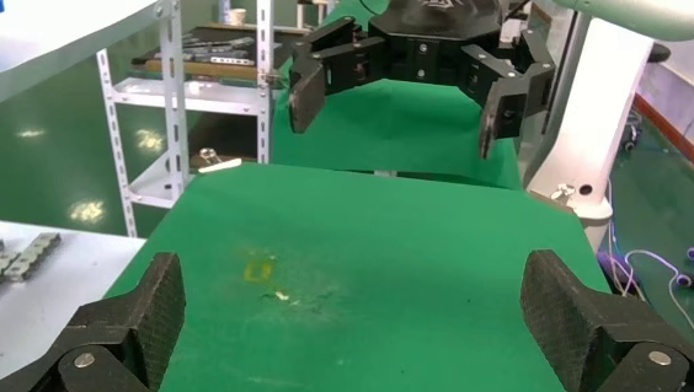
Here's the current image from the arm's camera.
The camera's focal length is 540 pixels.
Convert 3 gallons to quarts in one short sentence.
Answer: Three gallons is 12 quarts.
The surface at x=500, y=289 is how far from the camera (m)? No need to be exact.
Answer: 0.6 meters.
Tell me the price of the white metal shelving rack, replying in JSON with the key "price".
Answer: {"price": "can't tell from the photo"}
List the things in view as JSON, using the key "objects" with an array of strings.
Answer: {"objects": ["green-covered work surfaces", "black gripper fingers in the foreground", "another black robotic gripper", "white metal shelving rack", "white tabletops", "cables", "green floor"]}
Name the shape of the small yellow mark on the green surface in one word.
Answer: Square
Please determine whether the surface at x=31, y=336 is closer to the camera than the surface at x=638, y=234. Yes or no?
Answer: Yes.
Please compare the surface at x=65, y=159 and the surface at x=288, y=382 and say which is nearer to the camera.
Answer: The surface at x=288, y=382.
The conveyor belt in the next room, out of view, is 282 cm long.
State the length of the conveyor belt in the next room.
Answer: 282 cm
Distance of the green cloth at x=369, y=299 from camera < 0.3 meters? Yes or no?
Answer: No.
